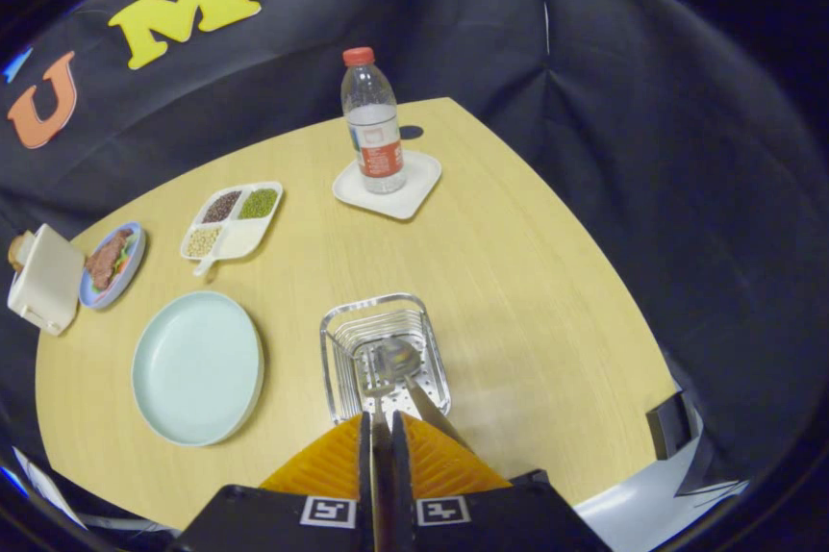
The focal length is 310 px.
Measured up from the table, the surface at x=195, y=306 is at 18 millimeters.
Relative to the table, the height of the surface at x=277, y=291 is 0 millimeters.
